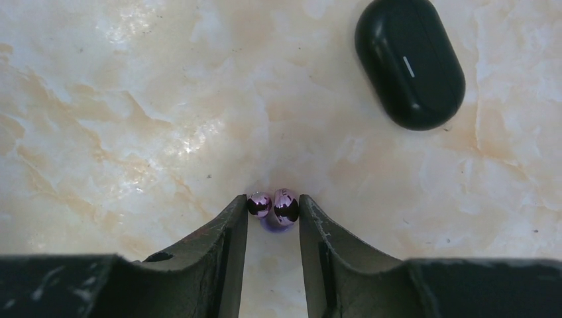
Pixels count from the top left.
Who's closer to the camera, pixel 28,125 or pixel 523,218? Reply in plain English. Looks like pixel 28,125.
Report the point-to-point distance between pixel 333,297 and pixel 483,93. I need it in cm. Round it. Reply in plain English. Around 15 cm.
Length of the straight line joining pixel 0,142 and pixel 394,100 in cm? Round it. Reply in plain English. Roughly 19 cm.
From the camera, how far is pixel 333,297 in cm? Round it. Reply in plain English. About 6 cm.
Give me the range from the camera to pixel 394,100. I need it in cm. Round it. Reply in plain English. Close to 14 cm.
